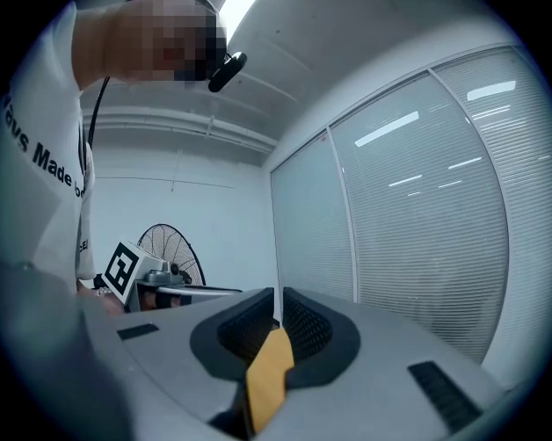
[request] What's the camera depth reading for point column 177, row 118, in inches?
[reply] Approx. 44.2 inches
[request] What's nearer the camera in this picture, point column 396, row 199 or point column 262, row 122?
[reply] Point column 396, row 199
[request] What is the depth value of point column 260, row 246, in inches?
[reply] Approx. 74.5 inches
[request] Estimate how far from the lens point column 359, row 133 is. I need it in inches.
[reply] Approx. 36.0 inches
